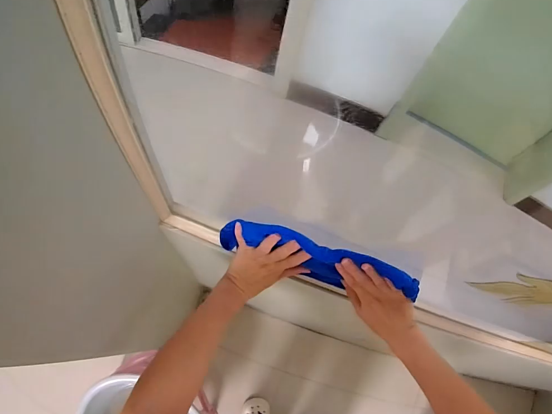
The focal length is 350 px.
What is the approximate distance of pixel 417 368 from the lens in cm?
38.0

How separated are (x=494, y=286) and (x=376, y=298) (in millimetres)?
158

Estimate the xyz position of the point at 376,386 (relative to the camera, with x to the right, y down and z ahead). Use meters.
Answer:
(0.399, 0.736, 1.228)

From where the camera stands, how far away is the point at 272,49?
1.450m

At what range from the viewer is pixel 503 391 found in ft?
4.094

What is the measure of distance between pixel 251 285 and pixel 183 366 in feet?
0.585

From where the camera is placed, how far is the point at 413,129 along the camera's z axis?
1.499 metres

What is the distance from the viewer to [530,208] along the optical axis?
1.455 metres

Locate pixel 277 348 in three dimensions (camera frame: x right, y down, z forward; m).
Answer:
(-0.004, 0.551, 1.274)

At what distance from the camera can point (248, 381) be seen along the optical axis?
47.90 inches

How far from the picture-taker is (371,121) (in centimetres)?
150.1

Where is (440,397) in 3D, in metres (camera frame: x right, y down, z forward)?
(0.198, 0.235, 0.341)

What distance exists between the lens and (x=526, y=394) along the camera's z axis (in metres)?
1.238

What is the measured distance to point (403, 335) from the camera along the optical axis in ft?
1.348
